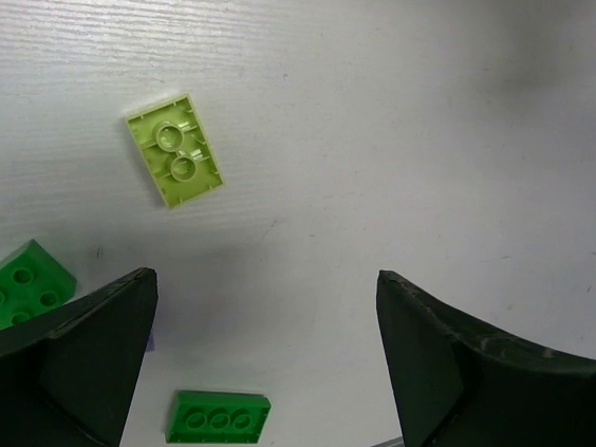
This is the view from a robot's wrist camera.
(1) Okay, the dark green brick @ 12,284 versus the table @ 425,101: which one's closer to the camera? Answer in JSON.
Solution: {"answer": "dark green brick"}
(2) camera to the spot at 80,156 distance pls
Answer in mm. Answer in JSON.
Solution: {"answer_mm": 199}
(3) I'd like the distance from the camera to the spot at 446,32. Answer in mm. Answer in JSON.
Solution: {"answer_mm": 260}
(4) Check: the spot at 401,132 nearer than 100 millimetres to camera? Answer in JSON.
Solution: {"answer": false}
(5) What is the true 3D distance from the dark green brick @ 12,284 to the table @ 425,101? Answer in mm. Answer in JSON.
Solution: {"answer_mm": 254}
